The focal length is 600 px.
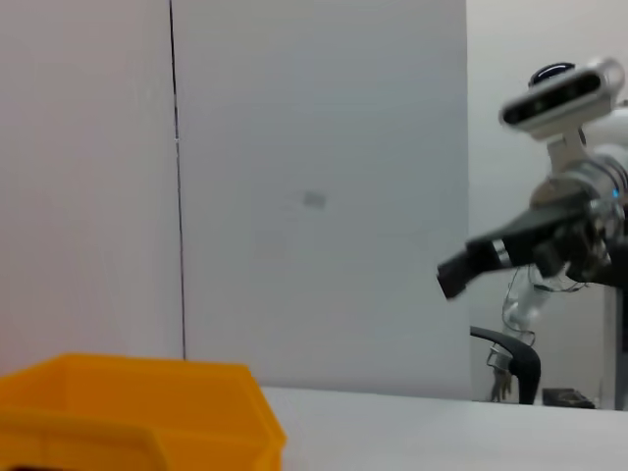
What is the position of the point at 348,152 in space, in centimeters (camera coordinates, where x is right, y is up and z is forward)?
(5.6, 11.5, 80.7)

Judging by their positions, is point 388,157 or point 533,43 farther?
point 533,43

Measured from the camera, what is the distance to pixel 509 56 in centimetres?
239.2

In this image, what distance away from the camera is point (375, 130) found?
79.9 cm

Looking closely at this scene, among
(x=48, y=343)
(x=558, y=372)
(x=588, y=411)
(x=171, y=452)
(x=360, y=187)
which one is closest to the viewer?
(x=171, y=452)

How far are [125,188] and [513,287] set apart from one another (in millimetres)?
1586

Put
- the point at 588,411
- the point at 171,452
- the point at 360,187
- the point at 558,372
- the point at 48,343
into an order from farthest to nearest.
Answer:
the point at 558,372 → the point at 360,187 → the point at 588,411 → the point at 48,343 → the point at 171,452

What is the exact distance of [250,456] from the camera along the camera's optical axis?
478 millimetres

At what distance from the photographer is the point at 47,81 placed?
0.614 meters

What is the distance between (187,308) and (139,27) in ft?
1.273

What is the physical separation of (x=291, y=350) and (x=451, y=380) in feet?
0.717

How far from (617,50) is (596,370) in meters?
1.229

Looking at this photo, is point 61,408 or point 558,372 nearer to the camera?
point 61,408

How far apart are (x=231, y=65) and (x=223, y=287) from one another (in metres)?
0.313

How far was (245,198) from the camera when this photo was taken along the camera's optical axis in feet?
2.762

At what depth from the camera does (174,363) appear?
0.510 meters

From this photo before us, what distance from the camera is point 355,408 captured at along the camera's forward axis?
0.736 metres

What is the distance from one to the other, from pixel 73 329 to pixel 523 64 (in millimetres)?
2203

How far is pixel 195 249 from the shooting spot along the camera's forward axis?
863 mm

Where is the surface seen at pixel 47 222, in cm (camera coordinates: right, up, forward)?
(-26.3, 1.6, 61.0)

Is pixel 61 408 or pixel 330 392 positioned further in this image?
pixel 330 392

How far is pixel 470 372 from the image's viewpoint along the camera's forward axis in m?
0.788

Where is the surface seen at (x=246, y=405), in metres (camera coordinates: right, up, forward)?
(-0.049, -0.136, 0.486)
